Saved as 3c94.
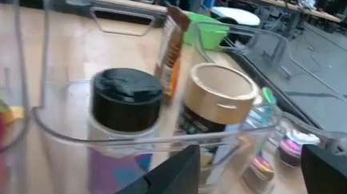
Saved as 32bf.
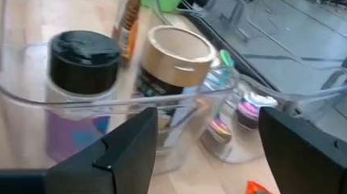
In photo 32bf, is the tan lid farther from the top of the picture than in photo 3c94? no
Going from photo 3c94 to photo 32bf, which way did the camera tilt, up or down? down
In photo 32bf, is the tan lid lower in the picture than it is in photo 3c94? no
